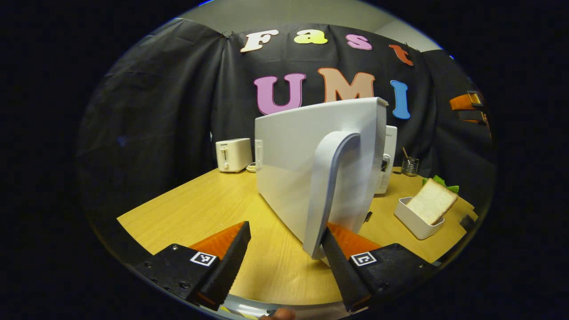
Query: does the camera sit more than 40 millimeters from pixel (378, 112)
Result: Yes
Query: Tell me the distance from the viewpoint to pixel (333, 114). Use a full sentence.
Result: Along the camera's viewing axis, pixel (333, 114) is 122 millimeters out.
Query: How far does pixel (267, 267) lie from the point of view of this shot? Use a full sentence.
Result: Pixel (267, 267) appears at a camera distance of 152 millimeters.
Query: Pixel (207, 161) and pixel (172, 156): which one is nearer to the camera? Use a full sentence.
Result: In the depth comparison of pixel (207, 161) and pixel (172, 156), the closer one is pixel (172, 156).
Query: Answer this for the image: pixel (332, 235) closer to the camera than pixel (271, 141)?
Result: Yes
